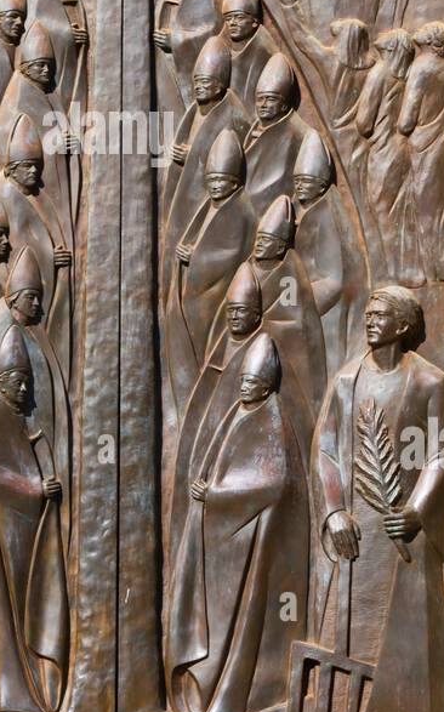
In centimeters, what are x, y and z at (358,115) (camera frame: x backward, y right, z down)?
(-1100, 46, -81)

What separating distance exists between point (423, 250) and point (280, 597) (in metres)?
1.25

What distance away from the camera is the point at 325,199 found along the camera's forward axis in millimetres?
10991

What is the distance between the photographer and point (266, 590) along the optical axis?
1083 centimetres

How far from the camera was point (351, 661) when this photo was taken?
10.8 metres

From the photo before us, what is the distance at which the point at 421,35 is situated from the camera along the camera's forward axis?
10982mm

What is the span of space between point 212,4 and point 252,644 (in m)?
2.16

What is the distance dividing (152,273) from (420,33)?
1212mm

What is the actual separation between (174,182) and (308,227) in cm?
48

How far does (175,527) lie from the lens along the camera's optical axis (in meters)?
10.9

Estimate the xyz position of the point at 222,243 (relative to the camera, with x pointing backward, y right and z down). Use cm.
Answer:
(-1095, 0, -38)

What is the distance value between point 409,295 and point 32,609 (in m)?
1.63

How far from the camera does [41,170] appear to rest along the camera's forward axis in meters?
11.0

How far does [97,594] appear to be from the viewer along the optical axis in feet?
35.5

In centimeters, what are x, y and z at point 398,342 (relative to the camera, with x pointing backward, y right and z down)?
(-1089, 59, -4)

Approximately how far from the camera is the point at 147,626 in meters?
10.8

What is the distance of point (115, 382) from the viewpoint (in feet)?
35.8

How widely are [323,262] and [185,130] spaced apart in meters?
0.65
